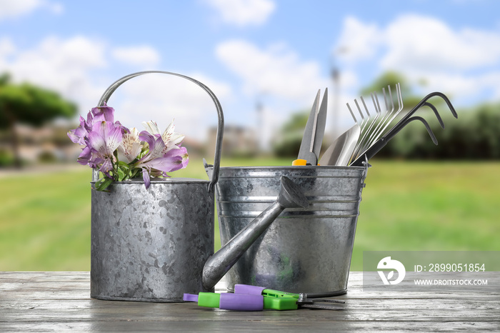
the watering can handle at column 201, row 85 distance from the pruning shears at column 261, row 300: 29.2 cm
the bucket rim at column 295, row 168 → the galvanized metal watering can at column 168, row 231 length: 18.4 cm
est. distance point column 134, row 217 to point column 123, row 230: 2.3 cm
depth at the watering can handle at column 201, row 85: 109.8 cm
